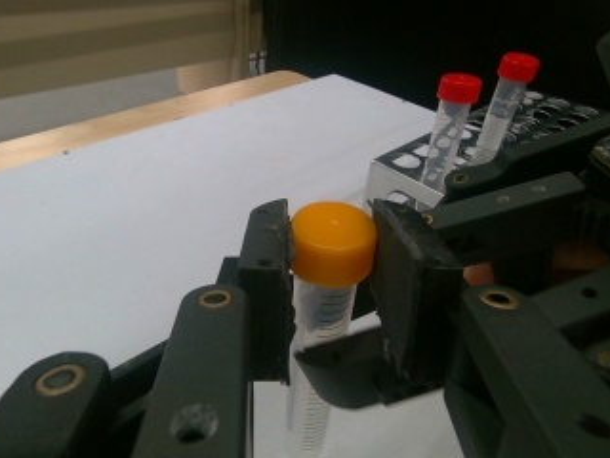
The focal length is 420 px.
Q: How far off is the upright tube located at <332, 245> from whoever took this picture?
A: about 9.4 centimetres
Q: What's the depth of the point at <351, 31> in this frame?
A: about 123.8 centimetres
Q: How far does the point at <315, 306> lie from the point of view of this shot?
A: about 10.1 centimetres
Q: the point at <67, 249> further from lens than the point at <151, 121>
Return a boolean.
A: false
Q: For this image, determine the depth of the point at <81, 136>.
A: about 44.9 centimetres
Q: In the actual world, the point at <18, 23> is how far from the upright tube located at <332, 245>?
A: about 153.9 centimetres
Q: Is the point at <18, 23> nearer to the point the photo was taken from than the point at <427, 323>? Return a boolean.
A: false
